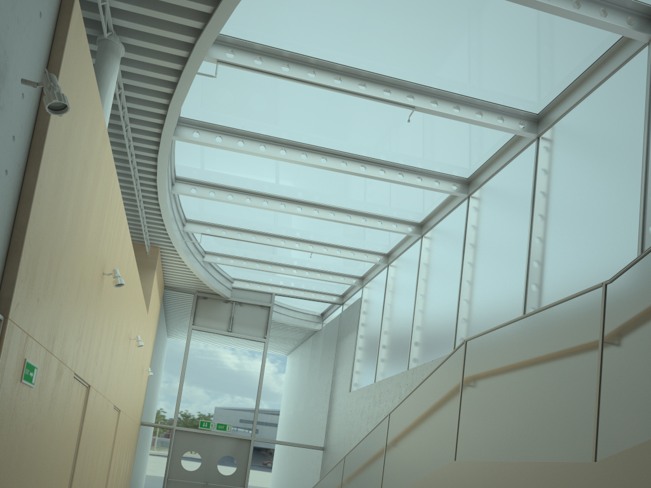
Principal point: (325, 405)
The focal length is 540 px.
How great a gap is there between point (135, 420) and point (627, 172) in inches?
392

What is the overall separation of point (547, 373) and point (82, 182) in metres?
3.66

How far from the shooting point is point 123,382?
339 inches

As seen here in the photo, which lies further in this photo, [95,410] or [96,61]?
[95,410]

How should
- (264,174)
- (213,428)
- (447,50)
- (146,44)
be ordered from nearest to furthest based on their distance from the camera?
1. (146,44)
2. (447,50)
3. (264,174)
4. (213,428)

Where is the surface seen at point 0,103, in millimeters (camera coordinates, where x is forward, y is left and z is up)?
(2648, 1591, 1480)

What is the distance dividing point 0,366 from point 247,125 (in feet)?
18.5

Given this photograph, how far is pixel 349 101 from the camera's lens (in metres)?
6.67

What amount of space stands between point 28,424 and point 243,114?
527cm

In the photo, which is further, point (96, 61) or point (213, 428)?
point (213, 428)

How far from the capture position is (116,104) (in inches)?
250

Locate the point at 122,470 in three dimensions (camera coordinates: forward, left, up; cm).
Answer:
(1061, 399, -128)

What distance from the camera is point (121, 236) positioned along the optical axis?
6.25 m

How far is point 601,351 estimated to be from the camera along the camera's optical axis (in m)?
2.95

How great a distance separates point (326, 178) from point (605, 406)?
22.9 ft

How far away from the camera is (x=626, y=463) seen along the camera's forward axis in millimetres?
2648

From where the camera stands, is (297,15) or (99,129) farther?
(297,15)

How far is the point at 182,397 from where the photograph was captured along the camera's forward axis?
13.6 m

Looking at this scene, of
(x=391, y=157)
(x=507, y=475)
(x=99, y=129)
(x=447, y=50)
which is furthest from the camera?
(x=391, y=157)

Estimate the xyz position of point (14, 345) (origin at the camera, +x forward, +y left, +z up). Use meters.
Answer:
(3.19, 1.84, 0.35)

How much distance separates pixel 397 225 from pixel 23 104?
782cm

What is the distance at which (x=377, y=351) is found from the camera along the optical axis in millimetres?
11467

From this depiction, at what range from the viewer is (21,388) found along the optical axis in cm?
346
